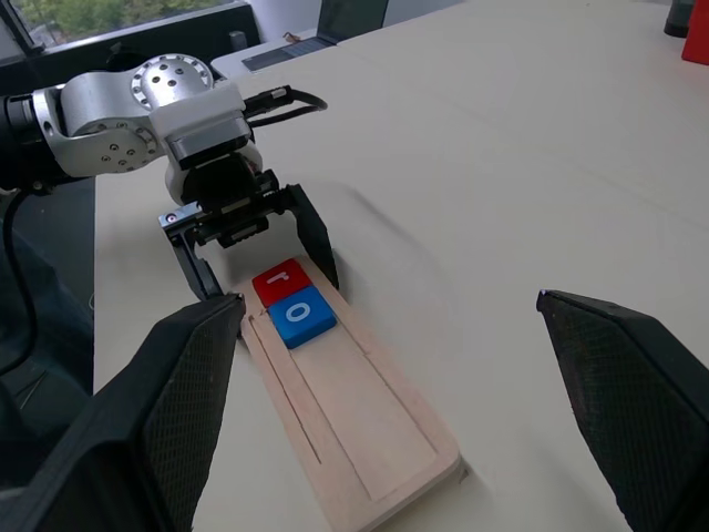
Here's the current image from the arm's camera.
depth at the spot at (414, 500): 18.8 centimetres
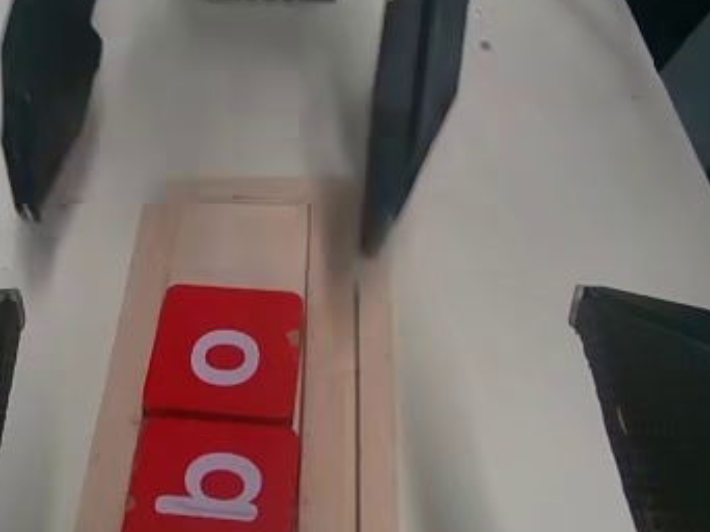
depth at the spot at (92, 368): 18.4 centimetres
